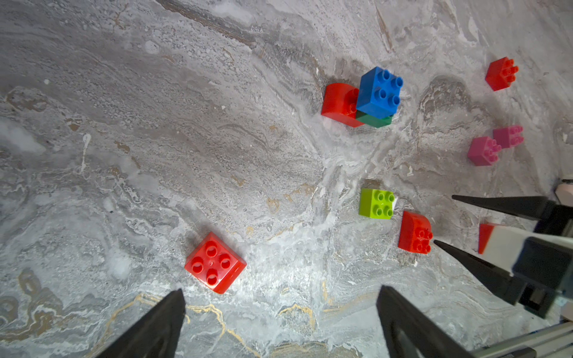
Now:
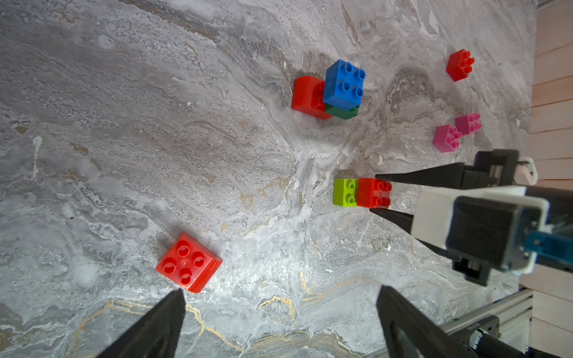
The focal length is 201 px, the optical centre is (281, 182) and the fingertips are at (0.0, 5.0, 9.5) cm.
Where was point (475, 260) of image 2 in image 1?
[541, 289]
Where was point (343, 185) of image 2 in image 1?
[371, 195]
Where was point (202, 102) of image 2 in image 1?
[236, 106]
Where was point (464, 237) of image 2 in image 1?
[528, 265]
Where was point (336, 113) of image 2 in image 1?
[368, 121]
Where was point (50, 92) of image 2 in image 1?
[101, 93]
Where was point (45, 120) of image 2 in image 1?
[94, 119]
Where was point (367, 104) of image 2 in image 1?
[399, 113]
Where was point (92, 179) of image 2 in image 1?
[132, 176]
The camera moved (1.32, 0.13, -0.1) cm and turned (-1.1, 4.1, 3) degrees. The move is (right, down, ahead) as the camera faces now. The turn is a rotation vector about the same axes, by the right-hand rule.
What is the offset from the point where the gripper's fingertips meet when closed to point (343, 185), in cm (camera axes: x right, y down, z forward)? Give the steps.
Same point in image 1: (371, 195)
Lens distortion: small
Without the rotation = (371, 195) rotated by (1.1, -4.1, -3) degrees = (355, 187)
Shift in x = 355 - 343 = 12 px
Pixels from centre = 355 - 281 = 74 px
Depth = (focal length · move right - pixels from centre · move ahead) / shift = (201 · 1.32 - 74 · (-0.1)) / 12 = (265.32 - (-7.4)) / 12 = 272.72 / 12 = 22.7 cm
Right of the camera = (x - centre x) · depth / focal length = (343 - 281) · 22.7 / 201 = 7.0 cm
Down from the camera = (y - centre y) · depth / focal length = (185 - 182) · 22.7 / 201 = 0.3 cm
Offset = (right, down, depth) - fingertips = (7.0, 0.3, 22.7) - (0.0, 5.0, 9.5) = (7.0, -4.7, 13.2) cm
Would the fingertips close on that exact spot? no
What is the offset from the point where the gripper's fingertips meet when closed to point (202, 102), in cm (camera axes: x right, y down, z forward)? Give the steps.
Same point in image 1: (236, 106)
Lens distortion: small
Without the rotation = (236, 106) rotated by (1.1, -4.1, -3) degrees = (216, 103)
Shift in x = 216 - 202 = 14 px
Pixels from centre = 216 - 281 = -65 px
Depth = (focal length · move right - pixels from centre · move ahead) / shift = (201 · 1.32 - (-65) · (-0.1)) / 14 = (265.32 - 6.5) / 14 = 258.82 / 14 = 18.5 cm
Right of the camera ≈ -7.2 cm
Down from the camera ≈ -6.9 cm
Offset = (right, down, depth) - fingertips = (-7.2, -6.9, 18.5) - (0.0, 5.0, 9.5) = (-7.2, -11.9, 9.0) cm
Would the fingertips close on that exact spot? no
